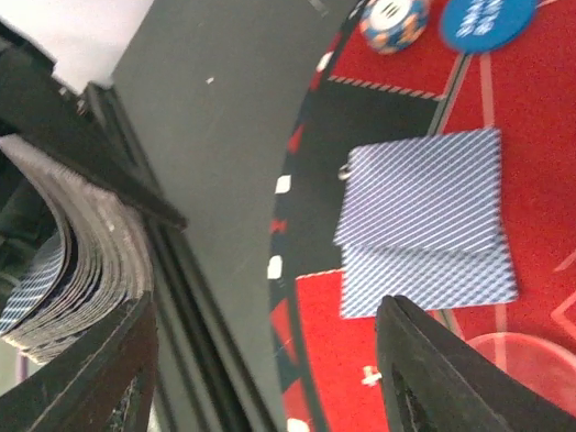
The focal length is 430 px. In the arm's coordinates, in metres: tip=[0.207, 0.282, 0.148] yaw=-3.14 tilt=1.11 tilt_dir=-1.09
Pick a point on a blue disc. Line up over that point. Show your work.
Blue disc: pixel (491, 9)
Going straight down, the gripper lands at: (482, 350)
Gap right in the picture ≈ 0.042 m
Gap up in the picture ≈ 0.166 m
Picture right, in the arm's axes = (cos(yaw), sin(yaw)) = (cos(-3.14), sin(-3.14)) = (-1.000, -0.002)
Picture up, in the arm's axes = (-sin(yaw), cos(yaw)) = (0.002, -1.000)
Move = gap right · picture right + gap up · picture up = 0.042 · (-1.000, -0.002) + 0.166 · (0.002, -1.000) = (-0.042, -0.166) m
New position = tip + move = (0.207, 0.282) + (-0.042, -0.166) = (0.165, 0.116) m
Distance to move = √((-0.042)² + (-0.166)²) = 0.171 m
Lined up before moving (within 0.02 m)? 0.171 ≥ 0.02, so no
